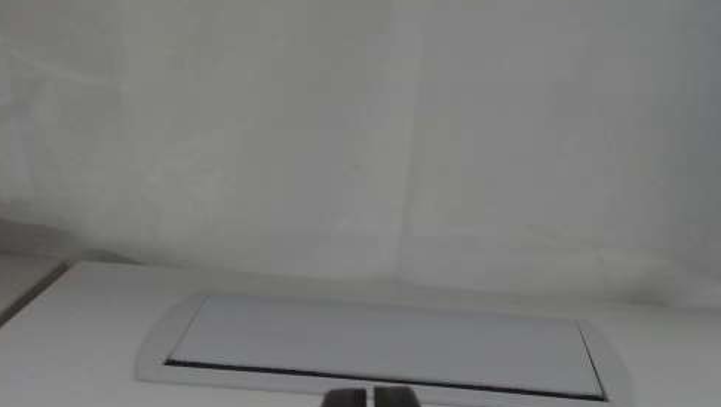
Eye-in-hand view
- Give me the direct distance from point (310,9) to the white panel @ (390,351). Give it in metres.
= 0.255
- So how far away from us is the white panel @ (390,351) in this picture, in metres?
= 0.482
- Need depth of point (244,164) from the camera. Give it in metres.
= 0.558
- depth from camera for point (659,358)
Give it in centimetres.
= 48.5
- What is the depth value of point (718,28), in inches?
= 18.3
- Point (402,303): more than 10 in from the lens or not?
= Yes.
